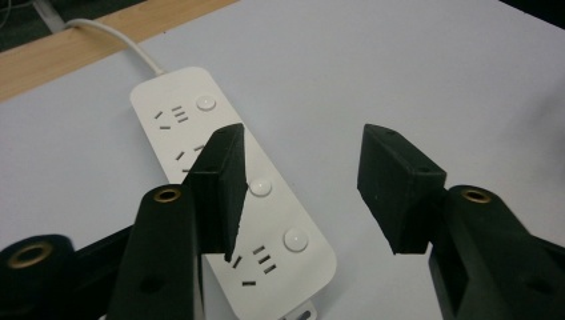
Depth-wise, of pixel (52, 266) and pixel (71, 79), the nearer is pixel (52, 266).
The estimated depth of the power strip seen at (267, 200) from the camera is 19 centimetres.
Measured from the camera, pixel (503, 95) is 31 centimetres away.
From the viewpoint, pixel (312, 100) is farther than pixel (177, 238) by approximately 22 centimetres.
